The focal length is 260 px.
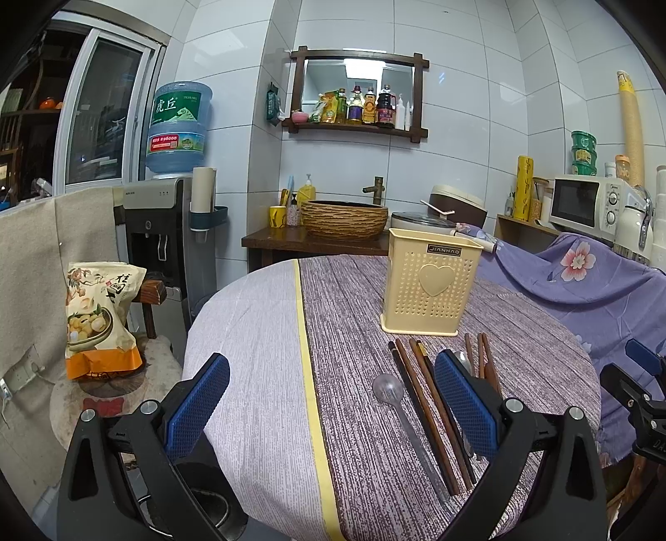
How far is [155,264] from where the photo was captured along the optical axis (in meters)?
0.85

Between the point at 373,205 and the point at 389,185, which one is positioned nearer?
the point at 373,205

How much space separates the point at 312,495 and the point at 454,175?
4.879ft

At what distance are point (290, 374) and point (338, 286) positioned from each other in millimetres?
297

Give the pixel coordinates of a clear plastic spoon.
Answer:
[400,410]

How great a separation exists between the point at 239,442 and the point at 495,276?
948 millimetres

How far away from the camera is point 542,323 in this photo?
42.5cm

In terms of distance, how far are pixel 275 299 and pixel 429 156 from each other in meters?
1.20

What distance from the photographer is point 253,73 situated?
0.80 meters

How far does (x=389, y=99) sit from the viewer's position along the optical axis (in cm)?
103.6

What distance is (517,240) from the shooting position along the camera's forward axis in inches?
48.18

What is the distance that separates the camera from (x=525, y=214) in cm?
105.6

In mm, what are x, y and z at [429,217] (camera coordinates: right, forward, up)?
(411, 1011, 266)

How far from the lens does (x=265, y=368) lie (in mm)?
294

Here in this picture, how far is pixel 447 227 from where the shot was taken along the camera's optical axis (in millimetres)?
914

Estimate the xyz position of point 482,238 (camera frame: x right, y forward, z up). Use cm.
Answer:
(58.4, 86.5, 16.3)

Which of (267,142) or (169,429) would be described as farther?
(267,142)

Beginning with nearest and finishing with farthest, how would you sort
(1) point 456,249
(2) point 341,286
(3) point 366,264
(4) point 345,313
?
(1) point 456,249
(4) point 345,313
(2) point 341,286
(3) point 366,264
